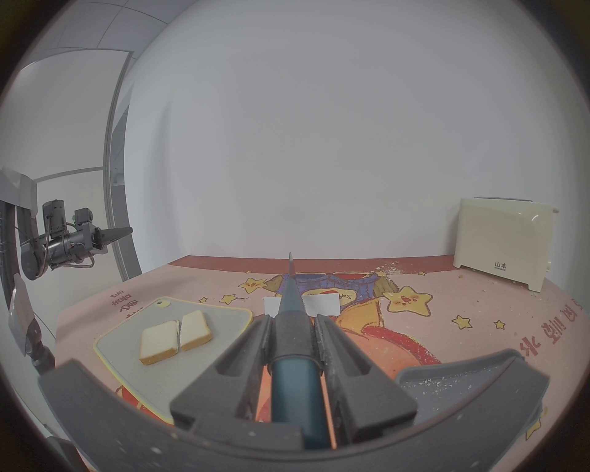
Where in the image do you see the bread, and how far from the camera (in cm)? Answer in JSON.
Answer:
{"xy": [175, 335], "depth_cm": 17.7}

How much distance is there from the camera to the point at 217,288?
34.1 centimetres

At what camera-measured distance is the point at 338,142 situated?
375mm

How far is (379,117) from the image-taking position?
325 mm

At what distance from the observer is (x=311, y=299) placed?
23.2 centimetres

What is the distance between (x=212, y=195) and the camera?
0.54 metres

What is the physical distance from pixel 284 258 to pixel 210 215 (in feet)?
1.09

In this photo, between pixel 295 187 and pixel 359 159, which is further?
pixel 295 187

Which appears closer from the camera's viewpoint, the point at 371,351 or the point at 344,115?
the point at 371,351

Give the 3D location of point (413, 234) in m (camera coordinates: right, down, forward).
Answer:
(0.310, -0.007, 0.362)

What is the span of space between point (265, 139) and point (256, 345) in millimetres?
512

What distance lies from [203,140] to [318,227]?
1.797 ft

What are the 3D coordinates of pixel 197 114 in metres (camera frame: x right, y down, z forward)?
(-0.406, -0.508, 0.496)

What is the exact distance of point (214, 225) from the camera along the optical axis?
569mm

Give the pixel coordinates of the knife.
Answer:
(290, 295)

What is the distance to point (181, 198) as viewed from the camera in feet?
2.00

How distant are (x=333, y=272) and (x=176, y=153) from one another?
811mm

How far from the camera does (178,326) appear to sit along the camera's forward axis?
20.0cm

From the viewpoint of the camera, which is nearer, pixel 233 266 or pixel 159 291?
pixel 159 291
